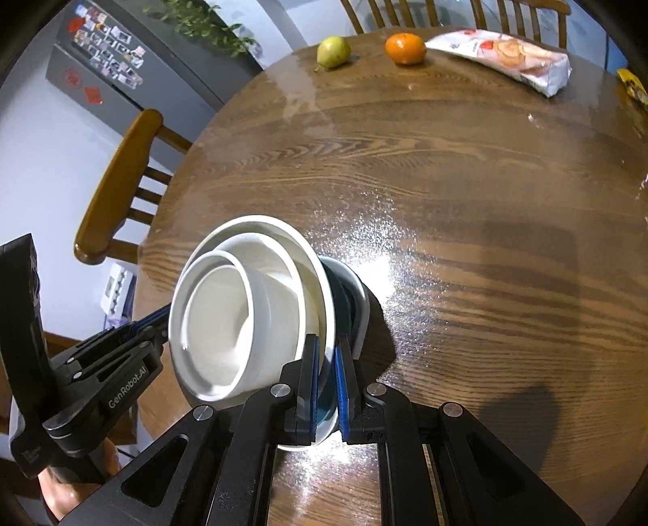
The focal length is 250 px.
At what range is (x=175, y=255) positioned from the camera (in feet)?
1.05

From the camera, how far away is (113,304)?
1.15m

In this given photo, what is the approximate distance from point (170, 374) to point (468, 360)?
32.0 cm

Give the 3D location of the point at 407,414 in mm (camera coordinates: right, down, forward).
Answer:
(27, 43, 66)

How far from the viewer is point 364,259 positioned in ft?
0.66

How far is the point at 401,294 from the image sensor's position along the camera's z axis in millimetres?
179

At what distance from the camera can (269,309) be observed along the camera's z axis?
0.12 meters

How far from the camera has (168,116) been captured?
946mm

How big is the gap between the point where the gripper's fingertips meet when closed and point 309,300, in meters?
0.03

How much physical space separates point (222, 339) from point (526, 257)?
23.6cm

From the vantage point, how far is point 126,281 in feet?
4.00

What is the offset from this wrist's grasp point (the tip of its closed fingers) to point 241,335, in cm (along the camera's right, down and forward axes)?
(-5.8, 0.5, 3.9)

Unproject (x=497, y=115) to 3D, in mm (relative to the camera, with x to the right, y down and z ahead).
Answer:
(196, -180, 182)

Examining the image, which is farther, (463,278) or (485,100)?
(485,100)

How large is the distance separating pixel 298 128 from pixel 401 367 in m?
0.31

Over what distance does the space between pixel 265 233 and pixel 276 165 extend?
173 millimetres

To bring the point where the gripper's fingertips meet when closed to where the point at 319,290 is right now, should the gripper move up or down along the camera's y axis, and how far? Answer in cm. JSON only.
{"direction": "up", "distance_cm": 2.9}

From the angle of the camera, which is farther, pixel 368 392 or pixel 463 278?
pixel 463 278

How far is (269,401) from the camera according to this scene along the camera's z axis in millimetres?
73

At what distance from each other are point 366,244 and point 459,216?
82mm

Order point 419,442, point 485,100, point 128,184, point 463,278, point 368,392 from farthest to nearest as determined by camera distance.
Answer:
point 128,184, point 485,100, point 463,278, point 368,392, point 419,442

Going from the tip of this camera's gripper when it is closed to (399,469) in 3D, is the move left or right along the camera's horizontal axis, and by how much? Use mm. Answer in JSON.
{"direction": "right", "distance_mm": 19}

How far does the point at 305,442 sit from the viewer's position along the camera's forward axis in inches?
2.65

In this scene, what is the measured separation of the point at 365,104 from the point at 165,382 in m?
0.44

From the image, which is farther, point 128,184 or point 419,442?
point 128,184

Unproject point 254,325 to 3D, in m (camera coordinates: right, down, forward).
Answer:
(-0.031, 0.022, 0.111)

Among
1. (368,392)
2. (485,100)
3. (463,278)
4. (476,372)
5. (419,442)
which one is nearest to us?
(419,442)
